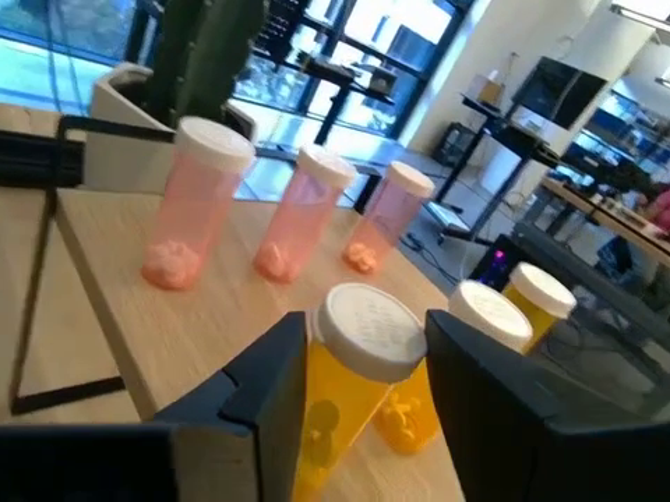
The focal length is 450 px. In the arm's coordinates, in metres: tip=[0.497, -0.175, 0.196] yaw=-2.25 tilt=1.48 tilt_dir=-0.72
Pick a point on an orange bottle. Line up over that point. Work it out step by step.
Orange bottle: pixel (342, 398)
Going straight down, the gripper lands at: (373, 328)
Offset right in the image: about -0.002 m
Offset up in the image: about -0.012 m
Image right, in the arm's axes = (cos(yaw), sin(yaw)) = (cos(-2.25), sin(-2.25)) = (-0.628, -0.778)
Image up, in the arm's axes = (-sin(yaw), cos(yaw)) = (0.778, -0.628)
Move = offset right * image right + offset up * image up = -0.002 * (-0.628, -0.778) + (-0.012) * (0.778, -0.628) = (-0.008, 0.009) m
Goal = tip + move = (0.497, -0.175) + (-0.008, 0.009) = (0.489, -0.166) m
Length of the move = sqrt((-0.008)^2 + 0.009^2) = 0.012 m
Lined up already (within 0.02 m)? 0.012 < 0.02, so yes
